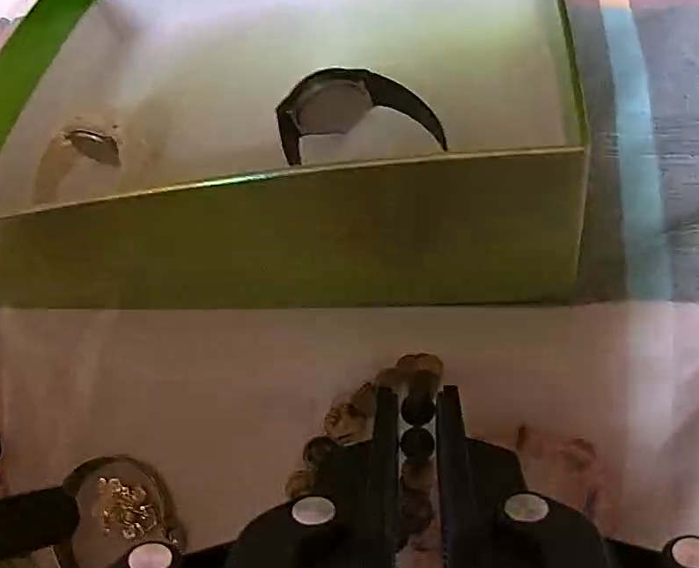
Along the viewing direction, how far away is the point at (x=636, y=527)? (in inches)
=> 4.8 in, roughly.
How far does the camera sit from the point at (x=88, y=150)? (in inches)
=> Somewhere near 9.3 in.
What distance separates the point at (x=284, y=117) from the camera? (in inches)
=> 7.5 in, roughly.
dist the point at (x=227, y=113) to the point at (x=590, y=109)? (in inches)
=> I'd say 6.5 in.
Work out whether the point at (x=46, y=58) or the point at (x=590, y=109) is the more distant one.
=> The point at (x=46, y=58) lies farther out.
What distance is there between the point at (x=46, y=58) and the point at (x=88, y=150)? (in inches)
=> ~3.6 in
